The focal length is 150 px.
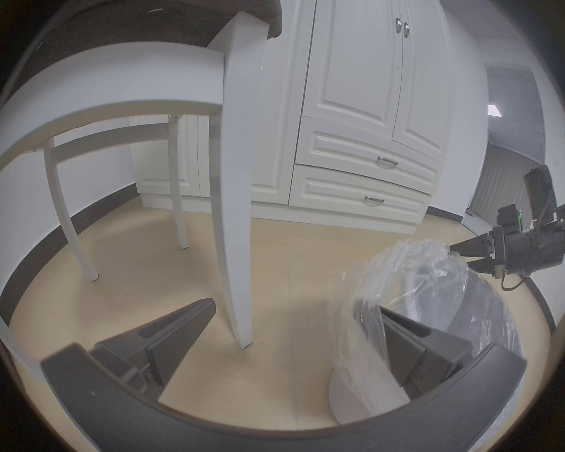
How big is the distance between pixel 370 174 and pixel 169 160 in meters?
0.722

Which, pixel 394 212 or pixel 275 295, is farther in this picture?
pixel 394 212

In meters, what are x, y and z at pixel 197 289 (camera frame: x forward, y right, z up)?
(0.336, -0.213, -0.158)

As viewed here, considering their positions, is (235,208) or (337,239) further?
(337,239)

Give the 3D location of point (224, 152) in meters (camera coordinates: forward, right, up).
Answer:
(0.086, -0.036, 0.046)

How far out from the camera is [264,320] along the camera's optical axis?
0.298 metres

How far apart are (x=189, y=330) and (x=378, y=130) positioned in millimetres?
761

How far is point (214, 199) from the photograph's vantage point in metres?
0.109

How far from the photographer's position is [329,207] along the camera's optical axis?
671 millimetres

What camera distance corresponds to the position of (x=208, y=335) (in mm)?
248

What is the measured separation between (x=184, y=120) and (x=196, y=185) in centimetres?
28.4

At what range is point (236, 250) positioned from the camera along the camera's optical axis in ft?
0.416

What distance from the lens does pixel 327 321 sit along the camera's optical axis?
308mm

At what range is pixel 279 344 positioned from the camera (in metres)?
0.256

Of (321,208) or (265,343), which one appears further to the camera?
(321,208)

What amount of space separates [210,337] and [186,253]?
11.49 inches

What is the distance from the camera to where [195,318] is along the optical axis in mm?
71

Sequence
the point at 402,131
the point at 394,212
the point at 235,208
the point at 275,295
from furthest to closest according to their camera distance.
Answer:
the point at 394,212 → the point at 402,131 → the point at 275,295 → the point at 235,208

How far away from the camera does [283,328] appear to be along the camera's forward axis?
11.34 inches

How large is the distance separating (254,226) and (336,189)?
1.257ft

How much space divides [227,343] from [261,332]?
7.2 cm

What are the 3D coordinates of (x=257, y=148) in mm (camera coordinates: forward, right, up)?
(542, -92, 303)

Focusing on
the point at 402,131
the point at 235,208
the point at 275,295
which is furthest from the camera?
the point at 402,131
